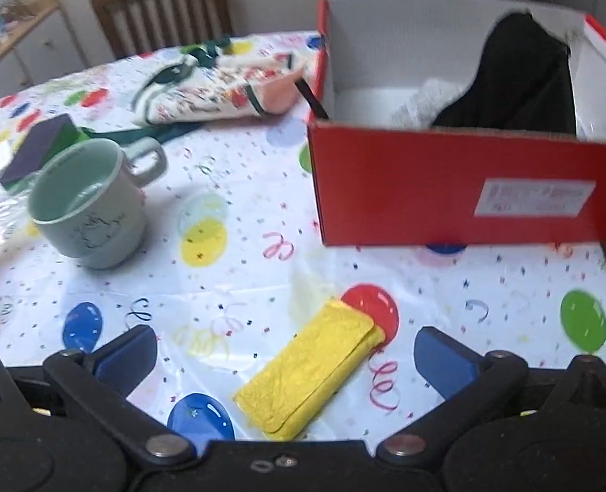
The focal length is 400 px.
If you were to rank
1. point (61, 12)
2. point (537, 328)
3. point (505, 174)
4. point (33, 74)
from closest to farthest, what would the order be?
point (505, 174) < point (537, 328) < point (33, 74) < point (61, 12)

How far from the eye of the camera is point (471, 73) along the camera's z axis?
36.1cm

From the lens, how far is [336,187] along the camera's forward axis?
0.770ft

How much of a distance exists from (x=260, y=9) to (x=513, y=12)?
1.04 m

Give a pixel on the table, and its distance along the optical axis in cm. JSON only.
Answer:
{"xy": [242, 267], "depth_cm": 28.6}

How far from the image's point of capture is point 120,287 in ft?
0.94

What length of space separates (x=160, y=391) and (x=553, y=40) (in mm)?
348

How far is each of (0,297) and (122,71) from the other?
382 millimetres

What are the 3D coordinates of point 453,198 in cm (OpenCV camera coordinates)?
(9.0, -2.8, 23.0)

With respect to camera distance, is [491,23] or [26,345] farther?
[491,23]

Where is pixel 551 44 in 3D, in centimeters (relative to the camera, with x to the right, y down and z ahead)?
(16.7, -13.2, 20.6)

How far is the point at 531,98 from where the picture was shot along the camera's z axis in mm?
234

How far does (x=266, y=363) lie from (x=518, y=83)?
0.26 m

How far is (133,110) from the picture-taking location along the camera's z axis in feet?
1.37

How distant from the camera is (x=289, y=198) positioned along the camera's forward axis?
0.32 m

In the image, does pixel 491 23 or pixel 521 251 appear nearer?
pixel 521 251

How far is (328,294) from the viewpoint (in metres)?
0.26

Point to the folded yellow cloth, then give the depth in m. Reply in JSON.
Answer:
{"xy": [310, 378], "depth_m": 0.216}

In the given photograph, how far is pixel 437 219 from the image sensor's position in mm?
249
